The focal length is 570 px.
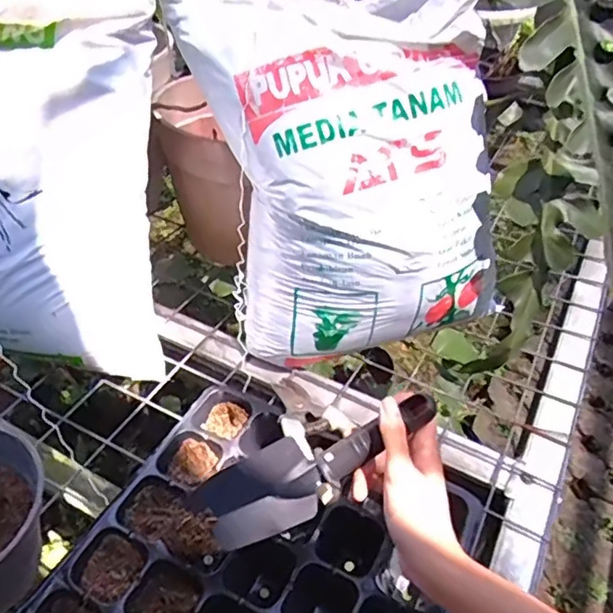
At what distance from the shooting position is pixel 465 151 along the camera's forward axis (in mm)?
529

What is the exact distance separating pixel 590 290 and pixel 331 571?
507 mm

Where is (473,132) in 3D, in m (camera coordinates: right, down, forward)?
(0.154, -0.160, 0.527)

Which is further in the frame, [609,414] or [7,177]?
[609,414]

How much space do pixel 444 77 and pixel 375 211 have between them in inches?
5.14

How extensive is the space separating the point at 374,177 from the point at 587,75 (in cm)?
20.6

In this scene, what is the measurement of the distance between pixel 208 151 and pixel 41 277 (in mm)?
224

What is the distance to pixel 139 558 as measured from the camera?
453mm

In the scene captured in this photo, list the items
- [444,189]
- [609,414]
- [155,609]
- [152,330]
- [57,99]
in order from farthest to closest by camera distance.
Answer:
[609,414]
[152,330]
[444,189]
[57,99]
[155,609]

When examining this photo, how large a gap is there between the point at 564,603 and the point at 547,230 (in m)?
1.12

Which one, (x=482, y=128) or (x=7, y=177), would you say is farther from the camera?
(x=482, y=128)

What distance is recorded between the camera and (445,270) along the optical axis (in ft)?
1.79

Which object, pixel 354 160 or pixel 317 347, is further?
pixel 317 347

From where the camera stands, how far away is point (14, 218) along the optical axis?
484 mm

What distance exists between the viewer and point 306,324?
0.56m

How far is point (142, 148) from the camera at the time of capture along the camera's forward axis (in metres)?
0.55

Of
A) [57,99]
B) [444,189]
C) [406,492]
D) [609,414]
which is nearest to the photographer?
[406,492]

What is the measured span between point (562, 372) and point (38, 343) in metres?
0.55

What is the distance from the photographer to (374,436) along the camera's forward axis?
0.41m

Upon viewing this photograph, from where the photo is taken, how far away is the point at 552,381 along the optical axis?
0.65m

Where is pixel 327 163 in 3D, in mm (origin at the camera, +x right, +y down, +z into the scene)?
(18, -121, 486)

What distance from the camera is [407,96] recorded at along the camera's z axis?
48.8 cm

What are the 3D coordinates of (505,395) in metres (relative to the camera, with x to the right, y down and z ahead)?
(0.577, 0.258, 1.676)
